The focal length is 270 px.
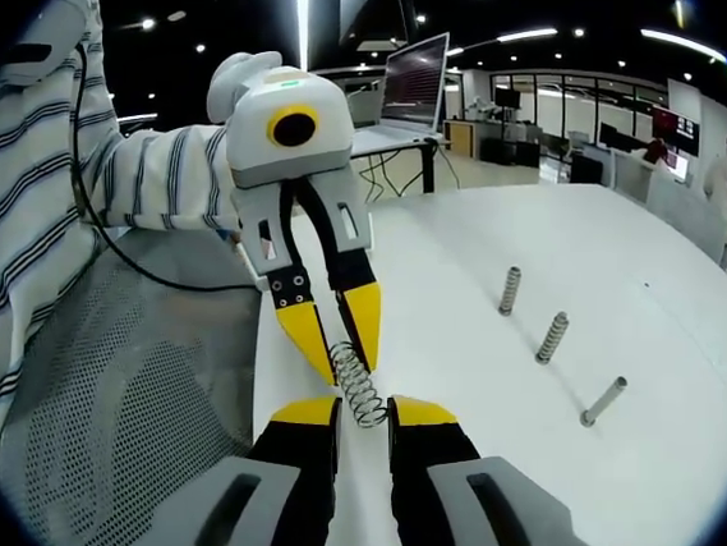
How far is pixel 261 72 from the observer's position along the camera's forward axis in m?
0.119

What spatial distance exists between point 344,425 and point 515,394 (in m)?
0.150

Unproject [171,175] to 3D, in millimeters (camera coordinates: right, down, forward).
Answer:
(-188, -97, 205)

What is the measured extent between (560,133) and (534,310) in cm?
602.0

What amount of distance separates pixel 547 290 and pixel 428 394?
0.222 m

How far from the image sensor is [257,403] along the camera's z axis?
21.4 centimetres

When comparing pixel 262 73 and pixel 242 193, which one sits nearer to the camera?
pixel 262 73

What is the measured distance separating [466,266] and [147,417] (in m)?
0.402

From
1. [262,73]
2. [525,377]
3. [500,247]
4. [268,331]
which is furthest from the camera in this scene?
[500,247]

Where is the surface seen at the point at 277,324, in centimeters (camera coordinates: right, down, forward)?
(-10.0, 5.9, 30.1)

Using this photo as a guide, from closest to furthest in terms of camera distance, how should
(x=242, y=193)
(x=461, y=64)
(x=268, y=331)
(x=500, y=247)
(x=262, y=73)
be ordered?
(x=262, y=73)
(x=242, y=193)
(x=268, y=331)
(x=500, y=247)
(x=461, y=64)

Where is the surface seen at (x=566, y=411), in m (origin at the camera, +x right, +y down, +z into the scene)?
(0.179, 0.119, 0.163)

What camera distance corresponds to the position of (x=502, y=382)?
0.673 feet

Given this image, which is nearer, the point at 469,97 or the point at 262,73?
the point at 262,73

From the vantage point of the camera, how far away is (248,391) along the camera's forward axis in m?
0.250

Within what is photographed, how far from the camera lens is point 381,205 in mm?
590

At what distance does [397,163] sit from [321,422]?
4176 millimetres

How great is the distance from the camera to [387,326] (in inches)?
11.12

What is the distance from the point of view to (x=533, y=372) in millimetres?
206

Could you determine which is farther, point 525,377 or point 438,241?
point 438,241

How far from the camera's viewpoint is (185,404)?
0.579 feet

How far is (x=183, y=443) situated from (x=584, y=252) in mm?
605

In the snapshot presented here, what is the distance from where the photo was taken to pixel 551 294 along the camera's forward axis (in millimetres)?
290
